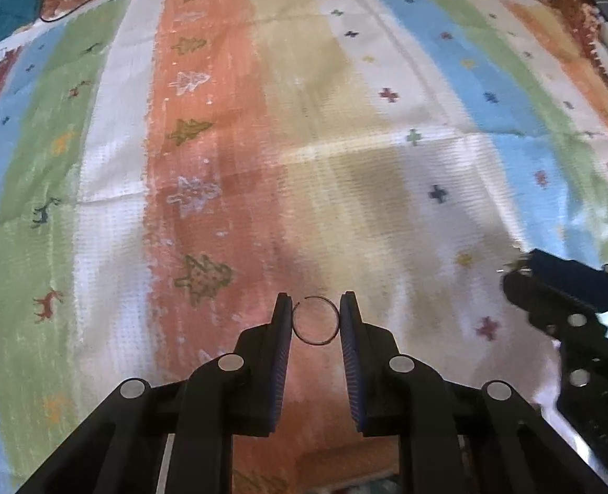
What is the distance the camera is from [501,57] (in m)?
0.345

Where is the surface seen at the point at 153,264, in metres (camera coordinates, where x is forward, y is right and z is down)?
(0.213, -0.108, 0.014)

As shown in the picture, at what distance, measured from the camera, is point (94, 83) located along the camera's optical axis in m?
0.273

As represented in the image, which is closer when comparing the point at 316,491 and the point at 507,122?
the point at 316,491

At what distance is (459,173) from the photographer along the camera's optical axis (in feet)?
0.835

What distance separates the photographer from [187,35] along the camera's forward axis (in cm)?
30.5

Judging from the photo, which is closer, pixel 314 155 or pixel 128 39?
pixel 314 155

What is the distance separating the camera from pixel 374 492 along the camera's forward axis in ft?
0.537

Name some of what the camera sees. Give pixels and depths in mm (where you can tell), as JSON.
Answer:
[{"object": "striped cloth", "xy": [225, 131], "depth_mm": 258}, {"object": "thin dark ring", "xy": [316, 319]}]

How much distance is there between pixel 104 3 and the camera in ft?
1.118

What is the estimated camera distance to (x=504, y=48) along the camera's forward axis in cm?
35.9

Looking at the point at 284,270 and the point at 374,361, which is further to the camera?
the point at 284,270

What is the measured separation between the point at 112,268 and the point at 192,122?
0.144m

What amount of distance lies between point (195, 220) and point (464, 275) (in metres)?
0.207

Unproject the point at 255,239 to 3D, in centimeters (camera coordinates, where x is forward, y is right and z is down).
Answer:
(22.8, -3.5, -0.5)

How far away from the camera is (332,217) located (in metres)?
0.237

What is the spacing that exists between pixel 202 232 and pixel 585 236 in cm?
37.4

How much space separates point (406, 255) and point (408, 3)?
0.414m
